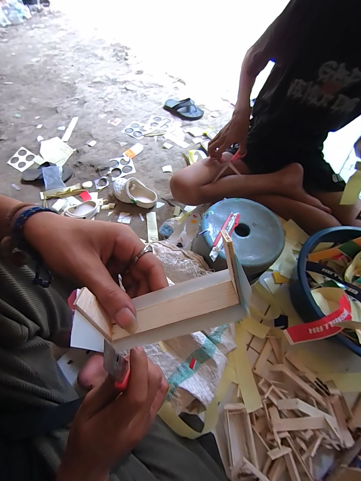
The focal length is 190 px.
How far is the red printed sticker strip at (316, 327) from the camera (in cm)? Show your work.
Edge pixels: (290, 344), (350, 305)
Actual span ≈ 17.1 cm
Span in the image = √((350 - 290)² + (344 - 305)²) = 72 px
Depth = focal length · actual span / span in the image = 190 · 17.1 / 72 = 45.1 cm
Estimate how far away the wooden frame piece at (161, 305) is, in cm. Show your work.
Edge pixels: (70, 344), (244, 273)
Actual span ≈ 13.7 cm
Span in the image = √((244 - 70)² + (344 - 273)²) = 188 px
Depth = focal length · actual span / span in the image = 190 · 13.7 / 188 = 13.8 cm
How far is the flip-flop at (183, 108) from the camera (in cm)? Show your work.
Edge pixels: (167, 99), (202, 117)
Actual span ≈ 24.7 cm
Span in the image = √((202 - 167)² + (117 - 99)²) = 39 px
Depth = focal length · actual span / span in the image = 190 · 24.7 / 39 = 120.3 cm
